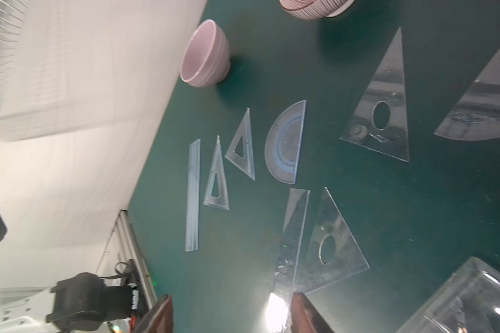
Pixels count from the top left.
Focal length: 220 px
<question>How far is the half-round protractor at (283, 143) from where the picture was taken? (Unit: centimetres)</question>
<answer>~30.5 cm.</answer>
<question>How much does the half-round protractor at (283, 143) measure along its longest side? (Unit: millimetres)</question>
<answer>~97 mm.</answer>
